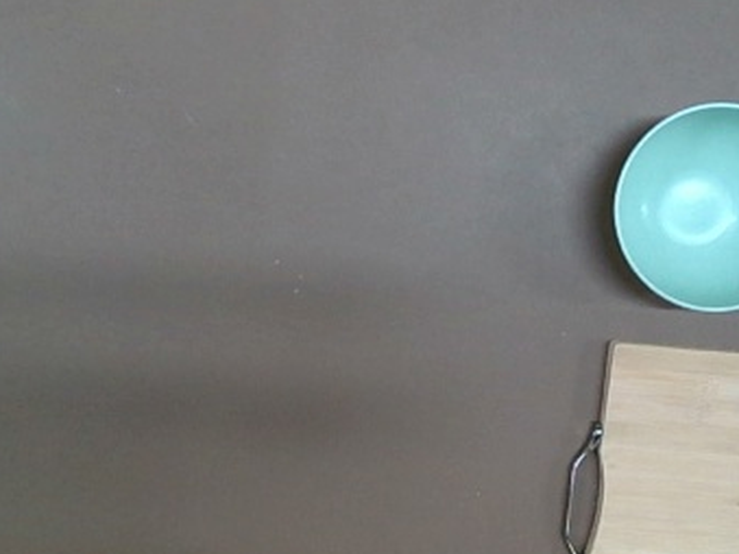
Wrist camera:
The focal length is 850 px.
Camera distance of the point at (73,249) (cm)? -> 61.1 centimetres
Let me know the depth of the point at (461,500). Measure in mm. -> 605 millimetres
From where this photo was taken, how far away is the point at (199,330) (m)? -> 0.608 metres
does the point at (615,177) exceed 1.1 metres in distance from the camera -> nope
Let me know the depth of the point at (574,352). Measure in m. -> 0.590 metres
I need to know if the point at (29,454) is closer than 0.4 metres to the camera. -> nope
